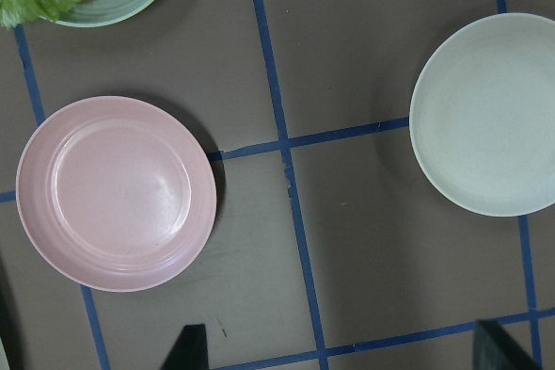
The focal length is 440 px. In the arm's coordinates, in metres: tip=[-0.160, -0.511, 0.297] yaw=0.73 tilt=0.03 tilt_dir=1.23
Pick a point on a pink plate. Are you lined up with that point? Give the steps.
Pink plate: at (116, 185)
Spot straight below the gripper: (310, 199)
Offset right in the image ≈ -0.207 m
Offset up in the image ≈ 0.021 m
Image right, in the arm's axes = (cos(yaw), sin(yaw)) = (cos(0.73), sin(0.73)) = (0.745, 0.667)
Image up, in the arm's axes = (-sin(yaw), cos(yaw)) = (-0.667, 0.745)
Move = offset right × image right + offset up × image up = -0.207 × (0.745, 0.667) + 0.021 × (-0.667, 0.745) = (-0.168, -0.122) m
New position = tip + move = (-0.160, -0.511) + (-0.168, -0.122) = (-0.328, -0.633) m
Distance to move = √((-0.168)² + (-0.122)²) = 0.208 m
Lined up (within 0.02 m)? 0.208 ≥ 0.02, so no
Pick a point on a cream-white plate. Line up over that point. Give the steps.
Cream-white plate: at (506, 106)
Spot straight below the gripper: (310, 199)
Offset right in the image ≈ 0.206 m
Offset up in the image ≈ 0.094 m
Image right, in the arm's axes = (cos(yaw), sin(yaw)) = (cos(0.73), sin(0.73)) = (0.745, 0.667)
Image up, in the arm's axes = (-sin(yaw), cos(yaw)) = (-0.667, 0.745)
Move = offset right × image right + offset up × image up = 0.206 × (0.745, 0.667) + 0.094 × (-0.667, 0.745) = (0.091, 0.207) m
New position = tip + move = (-0.160, -0.511) + (0.091, 0.207) = (-0.069, -0.304) m
Distance to move = √(0.091² + 0.207²) = 0.226 m
Already lined up (within 0.02 m)? 0.226 ≥ 0.02, so no
